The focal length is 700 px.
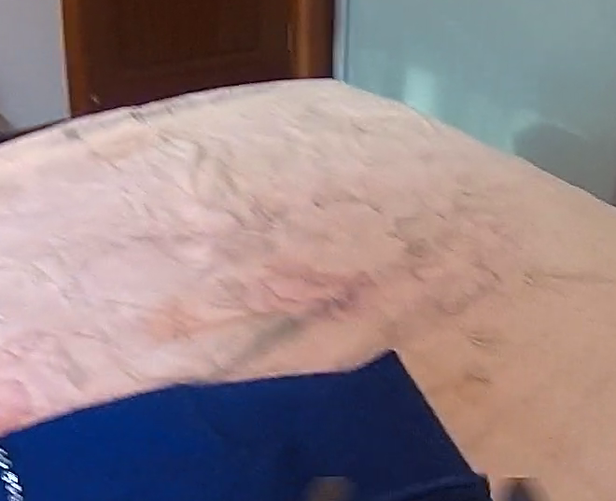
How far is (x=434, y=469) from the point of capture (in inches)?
10.23

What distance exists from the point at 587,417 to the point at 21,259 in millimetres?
366

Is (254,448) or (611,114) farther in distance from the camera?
(611,114)

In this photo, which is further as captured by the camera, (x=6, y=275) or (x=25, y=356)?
(x=6, y=275)

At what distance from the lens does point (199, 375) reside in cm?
33.9

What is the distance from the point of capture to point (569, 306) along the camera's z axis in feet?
1.23

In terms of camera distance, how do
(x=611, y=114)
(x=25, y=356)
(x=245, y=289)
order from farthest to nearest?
1. (x=611, y=114)
2. (x=245, y=289)
3. (x=25, y=356)

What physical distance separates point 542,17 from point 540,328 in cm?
69.1

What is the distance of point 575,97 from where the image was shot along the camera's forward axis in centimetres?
88.6

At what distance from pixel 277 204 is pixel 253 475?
25.9cm

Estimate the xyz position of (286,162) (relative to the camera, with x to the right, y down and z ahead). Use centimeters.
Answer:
(-1.9, -7.1, 56.1)

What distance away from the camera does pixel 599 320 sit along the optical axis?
14.26 inches

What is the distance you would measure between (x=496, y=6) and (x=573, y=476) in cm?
87.2

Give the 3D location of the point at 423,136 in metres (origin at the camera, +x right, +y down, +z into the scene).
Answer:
(0.099, -0.101, 0.603)

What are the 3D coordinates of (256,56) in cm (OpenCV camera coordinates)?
(-20.8, -72.5, 255.0)

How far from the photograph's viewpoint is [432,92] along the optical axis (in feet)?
3.88

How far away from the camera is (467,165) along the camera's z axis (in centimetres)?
54.8

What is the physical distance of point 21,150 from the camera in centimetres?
62.3

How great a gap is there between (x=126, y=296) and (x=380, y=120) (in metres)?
0.33

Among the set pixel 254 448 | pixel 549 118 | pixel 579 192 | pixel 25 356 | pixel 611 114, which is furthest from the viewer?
pixel 549 118

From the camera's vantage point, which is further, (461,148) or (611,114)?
(611,114)

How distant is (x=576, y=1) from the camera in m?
0.84

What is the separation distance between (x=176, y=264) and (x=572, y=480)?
0.27m
